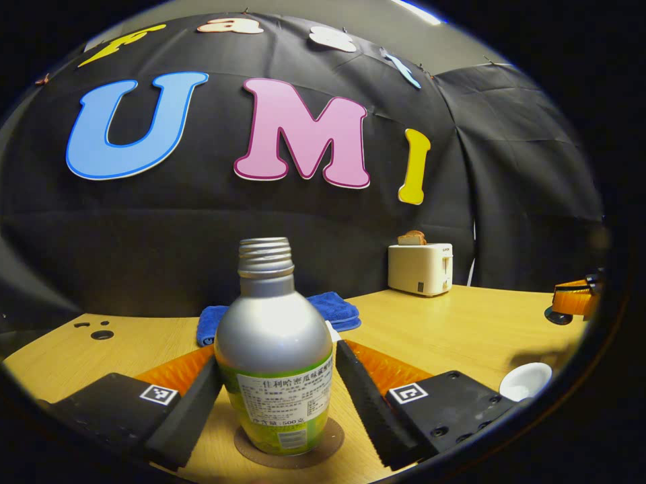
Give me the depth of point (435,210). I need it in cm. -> 62.1
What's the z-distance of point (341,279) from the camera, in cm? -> 54.4
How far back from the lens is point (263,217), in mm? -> 465
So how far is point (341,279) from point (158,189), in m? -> 0.499
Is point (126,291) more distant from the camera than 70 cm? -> No.
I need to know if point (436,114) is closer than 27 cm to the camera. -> No.
